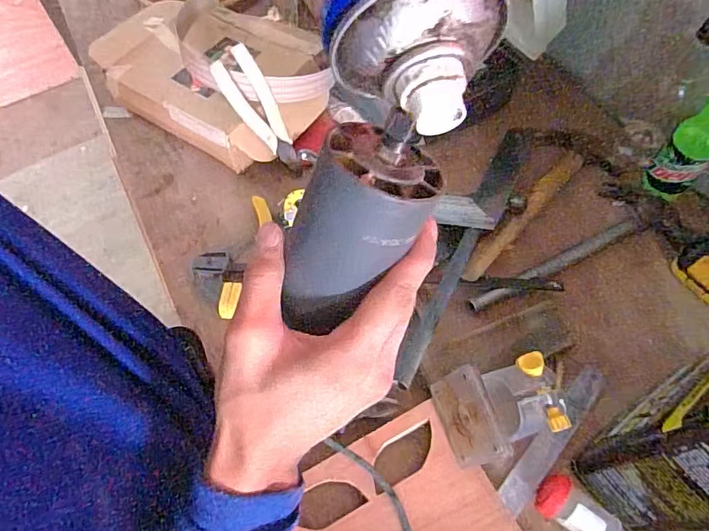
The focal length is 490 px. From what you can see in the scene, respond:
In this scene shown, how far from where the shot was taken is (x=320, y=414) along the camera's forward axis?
0.812 ft

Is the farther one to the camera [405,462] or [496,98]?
[496,98]

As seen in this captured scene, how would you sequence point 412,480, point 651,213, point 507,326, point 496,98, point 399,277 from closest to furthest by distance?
point 399,277 < point 412,480 < point 507,326 < point 651,213 < point 496,98

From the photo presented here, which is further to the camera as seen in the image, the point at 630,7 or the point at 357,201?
the point at 630,7

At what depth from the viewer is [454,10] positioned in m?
0.150

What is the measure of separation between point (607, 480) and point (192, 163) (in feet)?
2.212

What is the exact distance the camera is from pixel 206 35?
812mm

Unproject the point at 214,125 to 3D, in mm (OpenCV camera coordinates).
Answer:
(-199, -199, 694)

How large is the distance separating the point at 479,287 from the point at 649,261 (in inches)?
8.89

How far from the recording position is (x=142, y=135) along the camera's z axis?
773 millimetres

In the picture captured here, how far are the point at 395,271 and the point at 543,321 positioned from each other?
15.81 inches

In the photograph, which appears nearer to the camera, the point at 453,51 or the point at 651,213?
the point at 453,51

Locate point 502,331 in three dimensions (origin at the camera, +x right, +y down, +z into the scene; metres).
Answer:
(0.176, 0.078, 0.584)

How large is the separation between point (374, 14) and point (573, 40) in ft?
2.242

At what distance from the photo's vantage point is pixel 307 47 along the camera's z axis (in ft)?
2.539

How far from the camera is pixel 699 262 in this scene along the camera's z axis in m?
0.610

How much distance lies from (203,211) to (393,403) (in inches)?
15.34

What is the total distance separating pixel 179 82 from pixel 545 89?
0.558 meters

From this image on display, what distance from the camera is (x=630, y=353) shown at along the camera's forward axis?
1.941 ft

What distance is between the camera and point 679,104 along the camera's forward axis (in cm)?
65.9

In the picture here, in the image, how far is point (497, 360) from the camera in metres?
0.564

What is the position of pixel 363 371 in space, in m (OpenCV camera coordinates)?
(0.004, 0.052, 0.241)

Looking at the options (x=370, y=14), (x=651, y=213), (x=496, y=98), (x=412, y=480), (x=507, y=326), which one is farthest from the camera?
(x=496, y=98)
